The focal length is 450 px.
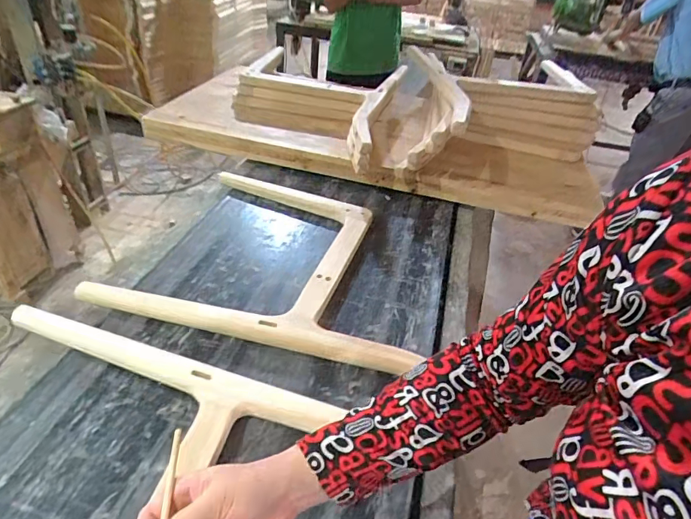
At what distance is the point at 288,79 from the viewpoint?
4.720 ft

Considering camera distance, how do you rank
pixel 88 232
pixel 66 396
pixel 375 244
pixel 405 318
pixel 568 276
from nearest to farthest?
1. pixel 568 276
2. pixel 66 396
3. pixel 405 318
4. pixel 375 244
5. pixel 88 232

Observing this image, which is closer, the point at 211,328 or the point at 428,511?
the point at 428,511

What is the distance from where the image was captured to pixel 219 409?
65.4 cm

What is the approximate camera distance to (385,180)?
124.1 cm

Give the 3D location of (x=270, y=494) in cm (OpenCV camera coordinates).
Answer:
(-5.9, 18.4, 35.2)

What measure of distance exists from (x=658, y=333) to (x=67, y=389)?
0.755 m

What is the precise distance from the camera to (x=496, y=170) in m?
1.264

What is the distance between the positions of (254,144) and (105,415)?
32.92 inches

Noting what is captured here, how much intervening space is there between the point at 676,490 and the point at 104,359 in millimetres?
740

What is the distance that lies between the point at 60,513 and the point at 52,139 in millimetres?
1465

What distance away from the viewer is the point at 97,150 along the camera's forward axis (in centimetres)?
212.2

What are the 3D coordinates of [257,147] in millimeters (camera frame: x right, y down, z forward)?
(-251, -317, 1275)

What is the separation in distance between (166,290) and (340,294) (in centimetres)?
33.5

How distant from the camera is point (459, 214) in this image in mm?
1242

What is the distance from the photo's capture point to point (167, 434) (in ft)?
2.087

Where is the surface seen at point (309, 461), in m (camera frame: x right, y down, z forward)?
(-0.030, 0.169, 0.373)

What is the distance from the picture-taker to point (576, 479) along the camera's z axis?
25.8 centimetres

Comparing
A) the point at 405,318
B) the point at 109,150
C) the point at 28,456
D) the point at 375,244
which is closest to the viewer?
the point at 28,456

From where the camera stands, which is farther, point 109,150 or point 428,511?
point 109,150

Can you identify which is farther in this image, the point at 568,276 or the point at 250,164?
the point at 250,164

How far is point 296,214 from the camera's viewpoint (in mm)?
1134

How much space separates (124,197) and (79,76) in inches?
32.12
